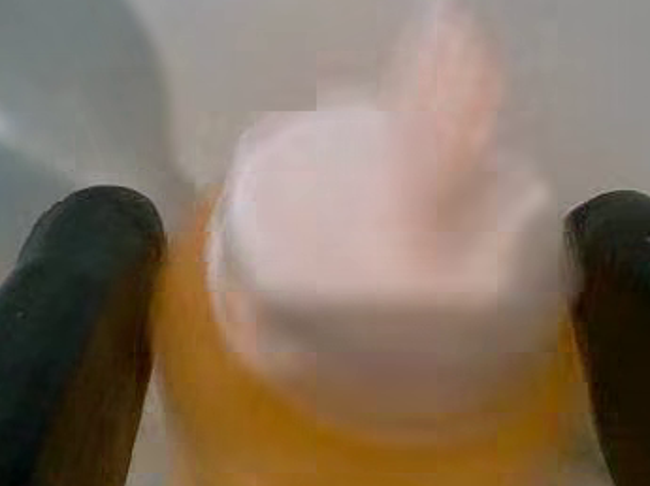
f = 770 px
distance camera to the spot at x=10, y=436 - 5.8 cm
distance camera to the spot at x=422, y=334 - 7.3 cm
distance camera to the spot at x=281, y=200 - 7.7 cm
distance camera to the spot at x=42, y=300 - 6.8 cm
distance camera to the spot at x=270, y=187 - 7.8 cm
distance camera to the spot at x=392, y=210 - 7.6 cm
